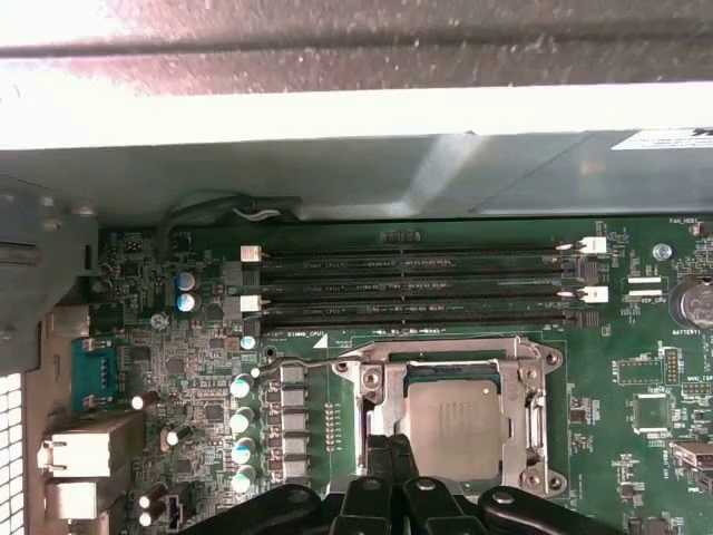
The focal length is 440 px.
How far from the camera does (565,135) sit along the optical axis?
9.0 cm

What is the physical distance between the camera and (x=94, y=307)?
18.4cm

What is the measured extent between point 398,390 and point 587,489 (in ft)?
0.325

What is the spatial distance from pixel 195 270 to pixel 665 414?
8.75 inches

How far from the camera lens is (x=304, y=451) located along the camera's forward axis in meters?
0.190

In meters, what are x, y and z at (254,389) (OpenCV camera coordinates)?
(-0.045, 0.052, 0.197)

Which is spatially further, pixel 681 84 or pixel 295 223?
pixel 295 223

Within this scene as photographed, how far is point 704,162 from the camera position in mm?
113

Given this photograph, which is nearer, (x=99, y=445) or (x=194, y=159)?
(x=194, y=159)

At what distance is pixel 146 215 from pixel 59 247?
4.0cm

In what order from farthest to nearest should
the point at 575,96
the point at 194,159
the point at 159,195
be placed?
1. the point at 159,195
2. the point at 194,159
3. the point at 575,96

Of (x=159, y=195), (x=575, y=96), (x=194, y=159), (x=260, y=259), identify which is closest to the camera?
(x=575, y=96)

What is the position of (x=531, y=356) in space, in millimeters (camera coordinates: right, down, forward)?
(78, 36, 194)

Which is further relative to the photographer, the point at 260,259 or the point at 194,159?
the point at 260,259

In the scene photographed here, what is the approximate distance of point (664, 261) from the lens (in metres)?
0.199

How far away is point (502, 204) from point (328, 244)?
0.250ft

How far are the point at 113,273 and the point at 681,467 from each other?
272 mm

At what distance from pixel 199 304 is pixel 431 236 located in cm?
10.8

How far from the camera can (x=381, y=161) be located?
0.403 feet

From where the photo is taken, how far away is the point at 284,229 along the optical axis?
0.651ft

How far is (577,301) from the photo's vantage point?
193 mm

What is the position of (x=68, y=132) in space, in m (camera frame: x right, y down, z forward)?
(-0.033, -0.016, 0.050)

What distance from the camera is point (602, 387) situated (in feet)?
0.648
